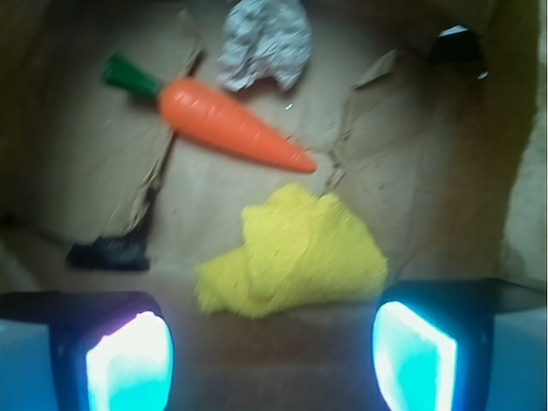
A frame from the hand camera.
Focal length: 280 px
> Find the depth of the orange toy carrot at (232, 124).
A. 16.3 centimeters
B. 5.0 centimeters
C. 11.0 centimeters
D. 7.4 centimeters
A. 16.3 centimeters
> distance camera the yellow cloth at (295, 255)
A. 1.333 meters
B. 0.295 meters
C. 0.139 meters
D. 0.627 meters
C. 0.139 meters
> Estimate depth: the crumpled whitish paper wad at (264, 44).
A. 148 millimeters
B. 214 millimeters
A. 148 millimeters
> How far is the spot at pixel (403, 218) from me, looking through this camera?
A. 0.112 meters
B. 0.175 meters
B. 0.175 meters
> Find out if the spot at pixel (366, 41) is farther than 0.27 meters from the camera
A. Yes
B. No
B. No
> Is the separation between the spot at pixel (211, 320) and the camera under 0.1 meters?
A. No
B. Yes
A. No
